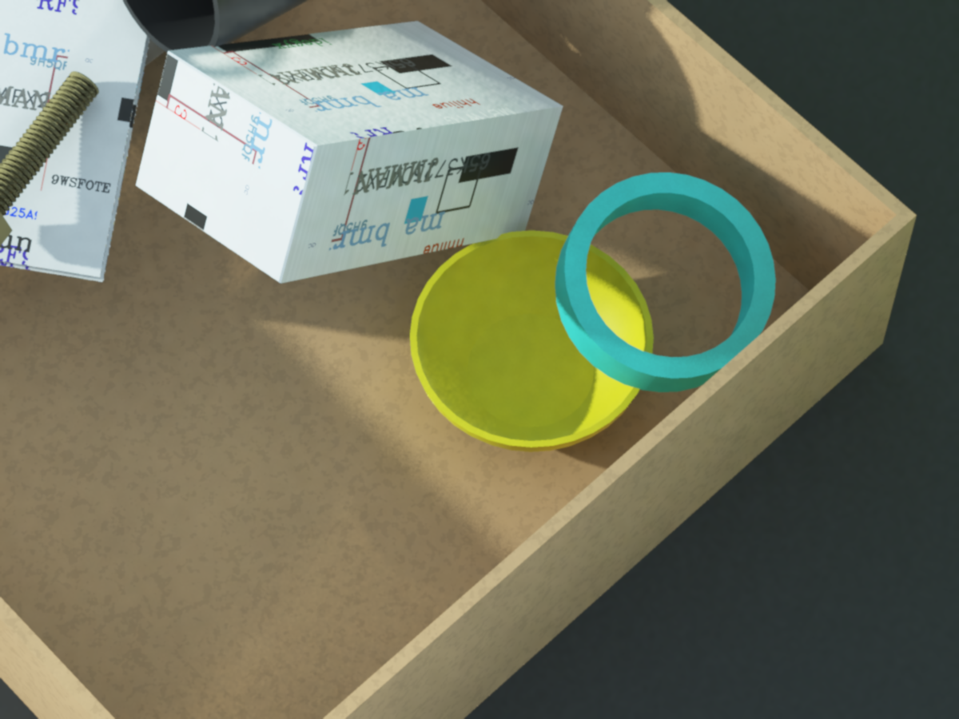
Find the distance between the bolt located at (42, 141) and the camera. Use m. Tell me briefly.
Depth: 1.29 metres.

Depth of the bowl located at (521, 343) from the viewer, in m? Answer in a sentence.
That's 1.35 metres.

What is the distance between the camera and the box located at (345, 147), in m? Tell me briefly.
1.22 metres.

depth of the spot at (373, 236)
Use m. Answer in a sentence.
I'd say 1.27 metres.

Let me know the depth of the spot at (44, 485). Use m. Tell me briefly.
Close to 1.32 metres.

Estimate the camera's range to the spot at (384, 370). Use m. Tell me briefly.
Close to 1.35 metres.

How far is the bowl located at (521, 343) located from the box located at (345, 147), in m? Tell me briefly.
Somewhere around 0.17 metres.

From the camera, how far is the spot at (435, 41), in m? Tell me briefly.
Close to 1.36 metres.

